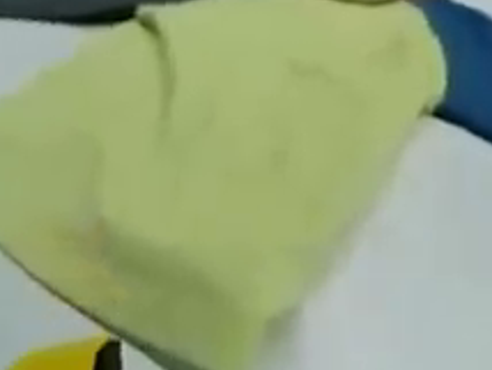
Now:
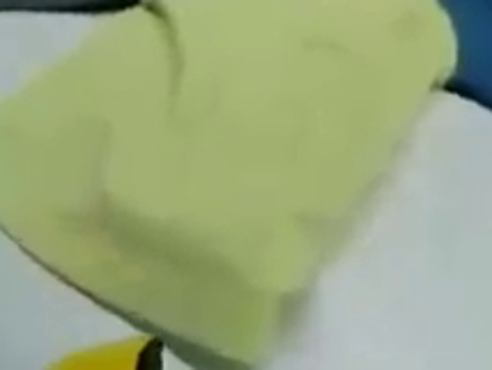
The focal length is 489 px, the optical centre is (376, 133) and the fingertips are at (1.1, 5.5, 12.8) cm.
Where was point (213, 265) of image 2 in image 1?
[204, 285]
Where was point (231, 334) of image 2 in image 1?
[219, 353]
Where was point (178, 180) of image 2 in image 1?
[169, 200]
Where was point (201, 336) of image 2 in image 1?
[190, 354]
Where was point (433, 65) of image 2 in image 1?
[422, 90]
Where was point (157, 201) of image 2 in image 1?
[149, 221]
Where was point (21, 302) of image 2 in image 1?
[13, 315]
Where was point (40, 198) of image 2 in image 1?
[31, 212]
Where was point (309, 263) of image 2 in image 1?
[297, 285]
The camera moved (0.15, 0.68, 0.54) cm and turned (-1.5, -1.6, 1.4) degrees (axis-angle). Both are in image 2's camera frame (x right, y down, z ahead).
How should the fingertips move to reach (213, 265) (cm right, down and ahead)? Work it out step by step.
Same point in image 1: (204, 285)
Lens distortion: too large to triangulate
Estimated depth ≈ 18.7 cm
Right of the camera ≈ -6.6 cm
Down from the camera ≈ 5.4 cm
Offset = (right, down, depth) - fingertips = (-6.6, 5.4, 18.7) - (1.1, 5.5, 12.8) = (-7.7, -0.1, 5.9) cm
Between the fingers? no
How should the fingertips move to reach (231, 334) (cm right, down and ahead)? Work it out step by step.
Same point in image 1: (219, 353)
Lens distortion: too large to triangulate
Estimated depth ≈ 16.8 cm
Right of the camera ≈ -5.5 cm
Down from the camera ≈ 7.6 cm
Offset = (right, down, depth) - fingertips = (-5.5, 7.6, 16.8) - (1.1, 5.5, 12.8) = (-6.6, 2.1, 4.0) cm
Between the fingers? no
